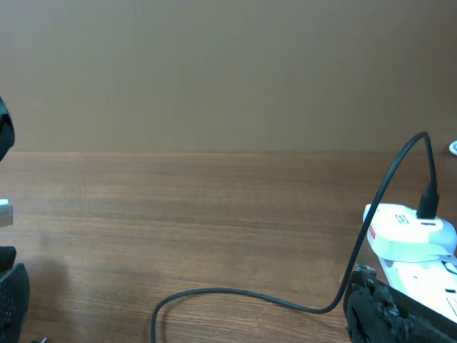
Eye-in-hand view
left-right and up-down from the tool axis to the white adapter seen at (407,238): right 0.202 m and down 0.115 m
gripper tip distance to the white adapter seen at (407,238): 0.291 m
